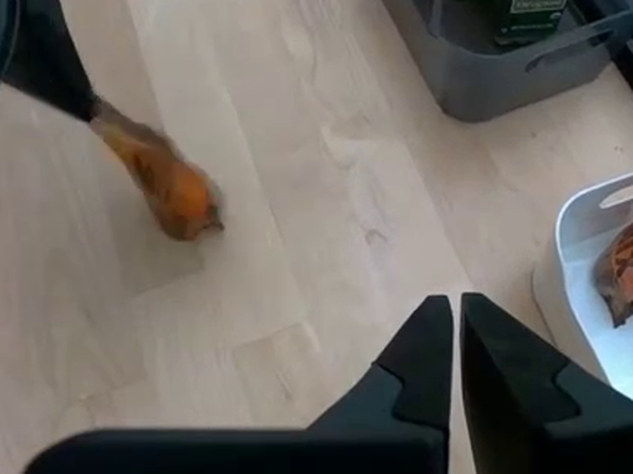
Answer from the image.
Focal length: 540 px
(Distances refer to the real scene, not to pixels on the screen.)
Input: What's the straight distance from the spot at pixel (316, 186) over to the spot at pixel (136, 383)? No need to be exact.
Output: 15 centimeters
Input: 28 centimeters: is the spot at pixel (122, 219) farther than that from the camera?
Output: yes
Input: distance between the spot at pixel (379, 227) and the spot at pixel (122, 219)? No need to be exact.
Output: 16 centimeters
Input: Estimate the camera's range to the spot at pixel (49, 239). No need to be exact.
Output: 35 centimeters
